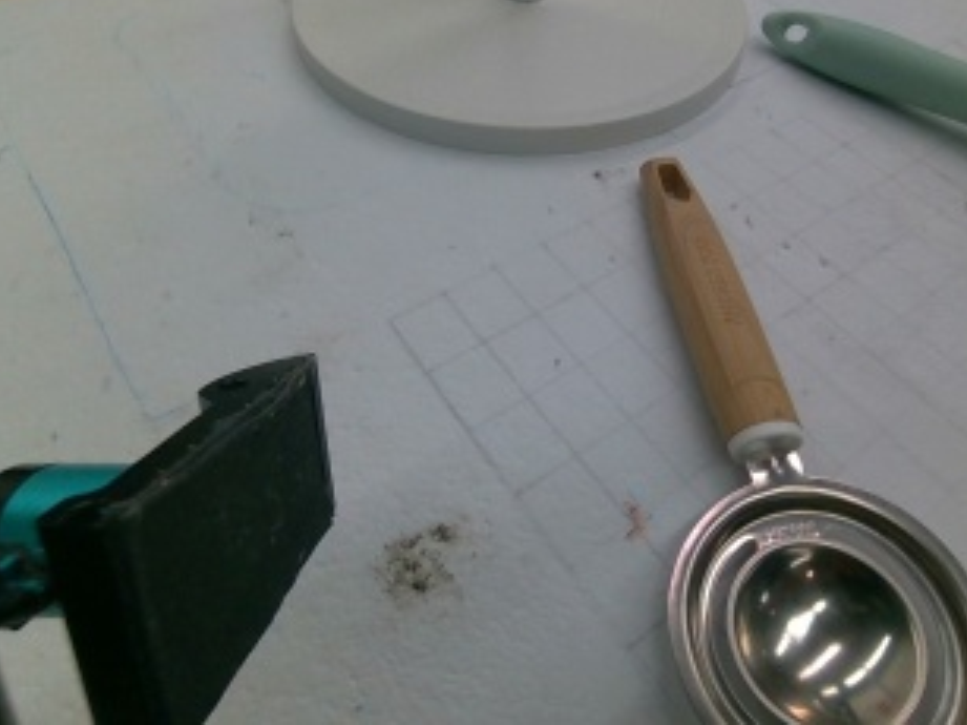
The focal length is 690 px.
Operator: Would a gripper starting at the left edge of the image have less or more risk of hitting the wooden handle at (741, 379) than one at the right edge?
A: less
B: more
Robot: A: less
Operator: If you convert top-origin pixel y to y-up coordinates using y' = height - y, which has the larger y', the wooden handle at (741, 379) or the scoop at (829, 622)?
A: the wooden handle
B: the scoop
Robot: A: the wooden handle
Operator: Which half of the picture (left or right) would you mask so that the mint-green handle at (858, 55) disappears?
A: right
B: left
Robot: A: right
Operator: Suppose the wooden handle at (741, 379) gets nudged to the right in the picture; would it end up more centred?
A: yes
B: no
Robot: B: no
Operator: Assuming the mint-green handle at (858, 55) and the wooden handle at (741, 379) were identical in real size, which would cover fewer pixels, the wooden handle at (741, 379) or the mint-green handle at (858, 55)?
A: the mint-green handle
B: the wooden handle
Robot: A: the mint-green handle
